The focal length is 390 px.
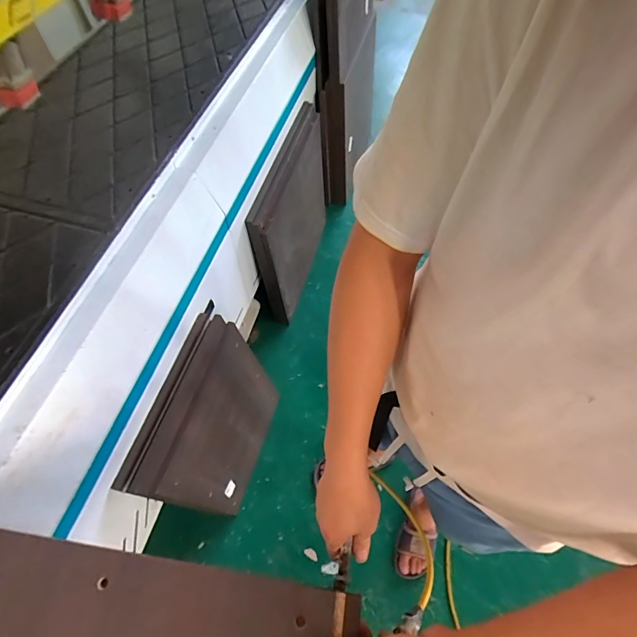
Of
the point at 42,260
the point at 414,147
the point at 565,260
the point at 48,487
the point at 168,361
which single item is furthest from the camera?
the point at 168,361

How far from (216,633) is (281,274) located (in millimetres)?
1180

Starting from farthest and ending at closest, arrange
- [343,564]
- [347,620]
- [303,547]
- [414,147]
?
[303,547], [343,564], [347,620], [414,147]

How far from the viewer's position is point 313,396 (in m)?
1.486

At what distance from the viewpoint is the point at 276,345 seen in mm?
1596

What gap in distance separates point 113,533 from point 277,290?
93.1 centimetres

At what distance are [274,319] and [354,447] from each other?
1.207 meters

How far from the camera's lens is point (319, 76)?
1436 millimetres

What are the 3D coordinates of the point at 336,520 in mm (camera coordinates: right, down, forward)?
(21, 237, 450)

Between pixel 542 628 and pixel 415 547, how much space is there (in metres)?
0.981

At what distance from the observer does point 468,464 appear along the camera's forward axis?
37.4 cm

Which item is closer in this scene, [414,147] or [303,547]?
[414,147]

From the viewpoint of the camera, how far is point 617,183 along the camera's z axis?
0.616ft

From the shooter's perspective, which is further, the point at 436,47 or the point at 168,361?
the point at 168,361

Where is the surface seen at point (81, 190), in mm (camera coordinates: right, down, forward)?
(-509, -275, 829)

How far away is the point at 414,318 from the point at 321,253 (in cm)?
143.1

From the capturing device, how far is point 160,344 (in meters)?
0.835

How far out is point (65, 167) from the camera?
2.721 feet

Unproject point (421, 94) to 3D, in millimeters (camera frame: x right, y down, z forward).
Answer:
(72, -156, 268)

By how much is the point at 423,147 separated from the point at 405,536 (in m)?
1.268

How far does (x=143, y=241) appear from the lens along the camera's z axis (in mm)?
790

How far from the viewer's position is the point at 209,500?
106.8 cm

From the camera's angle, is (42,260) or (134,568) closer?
(134,568)
